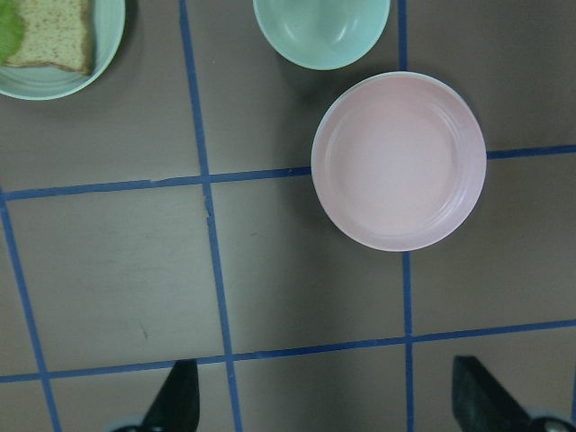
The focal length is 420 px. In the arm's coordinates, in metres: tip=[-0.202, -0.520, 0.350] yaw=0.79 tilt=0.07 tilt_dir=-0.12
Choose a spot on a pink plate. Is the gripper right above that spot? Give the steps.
Pink plate: pixel (399, 150)
Spot straight below the gripper: (289, 214)
Offset right in the image ≈ 0.134 m
Offset up in the image ≈ 0.075 m
Image right, in the arm's axes = (cos(yaw), sin(yaw)) = (cos(0.79), sin(0.79)) = (0.704, 0.710)
Image up, in the arm's axes = (-sin(yaw), cos(yaw)) = (-0.710, 0.704)
Move = offset right × image right + offset up × image up = 0.134 × (0.704, 0.710) + 0.075 × (-0.710, 0.704) = (0.041, 0.148) m
Goal = tip + move = (-0.202, -0.520) + (0.041, 0.148) = (-0.161, -0.372) m
Length of the move = √(0.041² + 0.148²) = 0.154 m
Lined up (within 0.02 m)? 0.154 ≥ 0.02, so no
